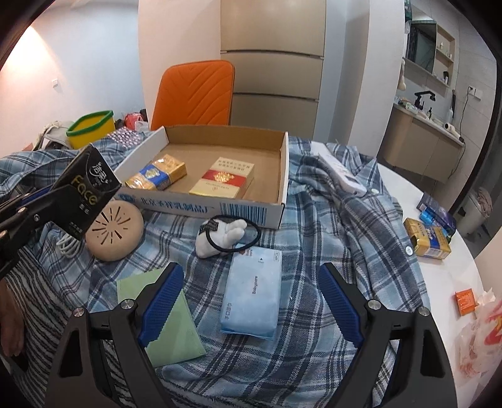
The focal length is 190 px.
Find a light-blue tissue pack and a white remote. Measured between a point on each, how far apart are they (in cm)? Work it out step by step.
Light-blue tissue pack: at (251, 298), depth: about 13.4 cm
White remote: at (349, 183), depth: about 22.5 cm
Gap across the image: about 16.2 cm
Depth gap = 22.5 - 13.4 = 9.1 cm
Distance = sqrt(gap across the image^2 + depth gap^2) = sqrt(16.2^2 + 9.1^2) = 18.6 cm
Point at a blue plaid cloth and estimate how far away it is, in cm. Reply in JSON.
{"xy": [298, 368], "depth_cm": 9.8}
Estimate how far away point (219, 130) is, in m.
0.323
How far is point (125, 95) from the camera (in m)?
2.181
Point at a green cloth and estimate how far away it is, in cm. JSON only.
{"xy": [178, 343], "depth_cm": 11.3}
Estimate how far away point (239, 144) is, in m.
0.334
